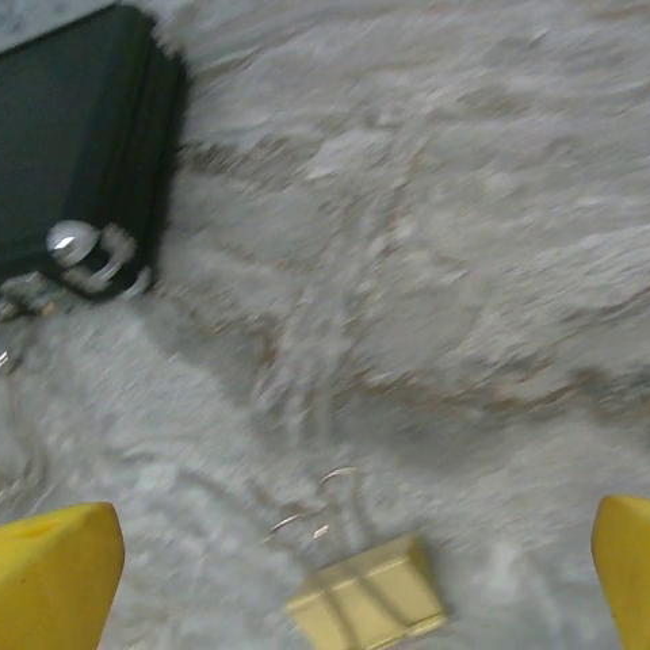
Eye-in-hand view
sideways offset of the black case @ (48, 138) from fingertips:
left 18.1 cm
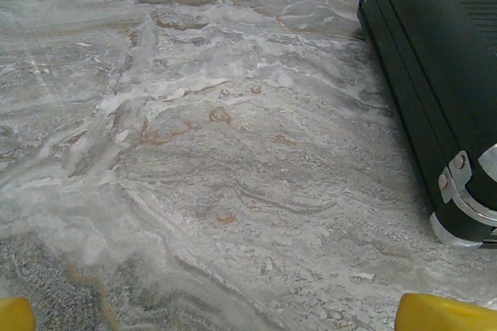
sideways offset of the black case @ (426, 10) from fingertips:
right 10.6 cm
